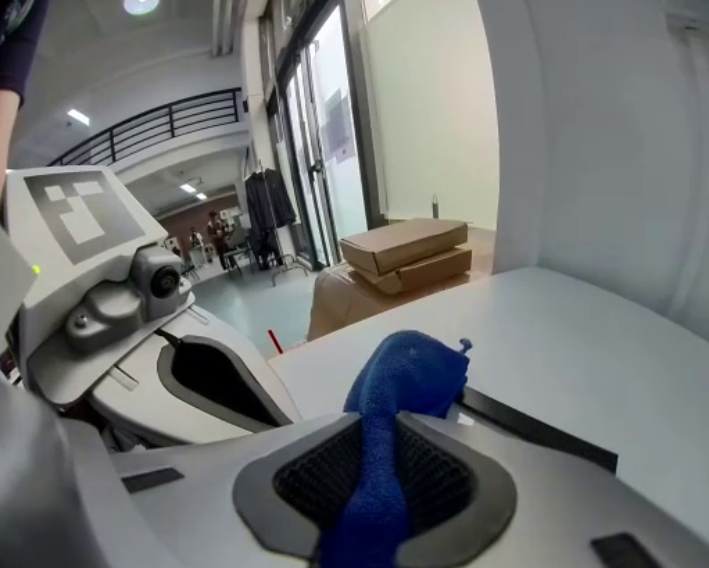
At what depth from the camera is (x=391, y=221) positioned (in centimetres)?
125.2

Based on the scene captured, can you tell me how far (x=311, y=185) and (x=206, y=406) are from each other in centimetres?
209.9

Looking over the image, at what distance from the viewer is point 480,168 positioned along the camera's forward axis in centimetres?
62.9

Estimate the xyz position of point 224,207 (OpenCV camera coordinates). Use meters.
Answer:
(-2.366, -1.407, 3.494)

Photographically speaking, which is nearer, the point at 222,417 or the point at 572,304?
the point at 222,417

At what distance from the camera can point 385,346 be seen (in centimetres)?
12.0

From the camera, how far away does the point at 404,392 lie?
0.339 feet

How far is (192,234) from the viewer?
3389 millimetres

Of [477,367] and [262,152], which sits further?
[262,152]

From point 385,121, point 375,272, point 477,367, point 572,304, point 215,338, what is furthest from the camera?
point 385,121

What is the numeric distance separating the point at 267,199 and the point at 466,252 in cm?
248.8

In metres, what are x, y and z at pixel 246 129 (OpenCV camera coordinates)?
(-1.848, -2.596, 3.008)

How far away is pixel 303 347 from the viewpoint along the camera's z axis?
0.737ft

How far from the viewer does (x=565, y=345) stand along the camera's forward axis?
138 millimetres

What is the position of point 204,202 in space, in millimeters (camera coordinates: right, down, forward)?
(-2679, -1495, 3322)

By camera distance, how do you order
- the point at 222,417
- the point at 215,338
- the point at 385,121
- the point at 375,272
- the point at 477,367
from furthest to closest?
the point at 385,121
the point at 375,272
the point at 477,367
the point at 215,338
the point at 222,417

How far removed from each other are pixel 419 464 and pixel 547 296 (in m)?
0.290

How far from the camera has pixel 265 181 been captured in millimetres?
2291

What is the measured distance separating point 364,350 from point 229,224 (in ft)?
13.389

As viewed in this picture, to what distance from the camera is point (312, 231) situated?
8.444ft

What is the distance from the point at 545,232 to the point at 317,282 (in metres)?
0.571

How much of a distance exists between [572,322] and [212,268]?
4.555m

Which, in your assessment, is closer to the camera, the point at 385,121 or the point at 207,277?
the point at 385,121
